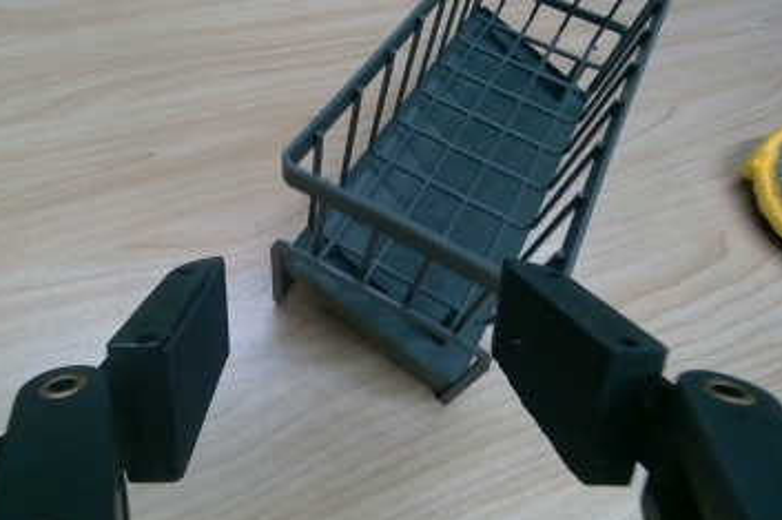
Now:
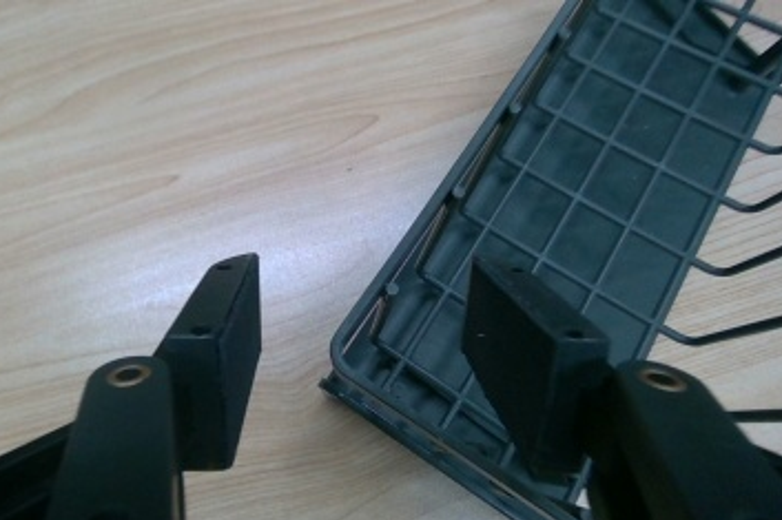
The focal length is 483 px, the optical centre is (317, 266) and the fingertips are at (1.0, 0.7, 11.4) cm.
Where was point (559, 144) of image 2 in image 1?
[437, 115]
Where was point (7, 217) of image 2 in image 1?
[4, 181]
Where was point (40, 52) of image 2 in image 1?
[38, 65]
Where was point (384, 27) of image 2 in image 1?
[315, 60]
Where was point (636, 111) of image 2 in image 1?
[487, 97]
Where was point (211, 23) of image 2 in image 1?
[181, 51]
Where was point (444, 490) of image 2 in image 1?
[374, 368]
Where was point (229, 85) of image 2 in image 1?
[195, 93]
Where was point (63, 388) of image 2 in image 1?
[50, 306]
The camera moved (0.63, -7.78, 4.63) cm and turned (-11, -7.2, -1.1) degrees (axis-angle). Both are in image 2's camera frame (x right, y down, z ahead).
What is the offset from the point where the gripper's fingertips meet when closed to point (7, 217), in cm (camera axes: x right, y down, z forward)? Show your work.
In image 1: (4, 181)
Lens distortion: small
Without the rotation = (4, 181) rotated by (11, 7.2, 1.1) degrees = (73, 85)
Parallax in y = 85 - 217 = -132 px
Pixels from centre = 85 - 266 = -181 px
Depth = (focal length * move down - pixels from centre * move ahead) / parallax = (483 * (-7.78) - (-181) * 4.63) / (-132) = (-3757.74 - (-838.03)) / (-132) = -2919.71 / (-132) = 22.1 cm
Right of the camera = (x - centre x) * depth / focal length = (7 - 317) * 22.1 / 483 = -14.2 cm
Down from the camera = (y - centre y) * depth / focal length = (217 - 266) * 22.1 / 483 = -2.2 cm
From the fingertips = (right, down, depth) - fingertips = (-14.2, -2.2, 22.1) - (1.0, 0.7, 11.4) = (-15.2, -2.9, 10.7) cm
Would the fingertips close on that exact spot? no
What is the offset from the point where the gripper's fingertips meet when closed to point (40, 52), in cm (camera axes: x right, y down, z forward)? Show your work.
In image 1: (38, 65)
Lens distortion: small
Without the rotation = (38, 65) rotated by (11, 7.2, 1.1) degrees = (95, -42)
Parallax in y = -42 - 52 = -94 px
Pixels from centre = -42 - 266 = -308 px
Depth = (focal length * move down - pixels from centre * move ahead) / parallax = (483 * (-7.78) - (-308) * 4.63) / (-94) = (-3757.74 - (-1426.04)) / (-94) = -2331.7 / (-94) = 24.8 cm
Right of the camera ~ -14.4 cm
Down from the camera ~ -11.1 cm
From the fingertips = (right, down, depth) - fingertips = (-14.4, -11.1, 24.8) - (1.0, 0.7, 11.4) = (-15.4, -11.8, 13.4) cm
Would the fingertips close on that exact spot? no
